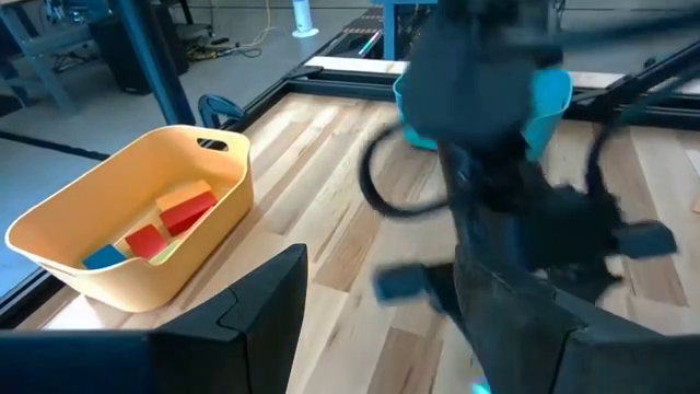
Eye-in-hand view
Input: Is the red block at <178, 218> on the left or right of the gripper as seen in the photo?
[a] right
[b] left
Output: b
Input: Left/right offset of the orange block at <190, 190> with respect to the end effector?
[a] right: 20.6 centimeters
[b] left: 20.6 centimeters
Output: b
Input: What forward distance along the gripper's axis separates the fingertips from the red block at <178, 218>?
[a] 5.5 centimeters
[b] 12.1 centimeters
[c] 2.5 centimeters
[d] 26.3 centimeters
Output: d
Input: I want to know how far the orange block at <190, 190> is from the camera.
[a] 21.3 centimeters
[b] 42.6 centimeters
Output: b
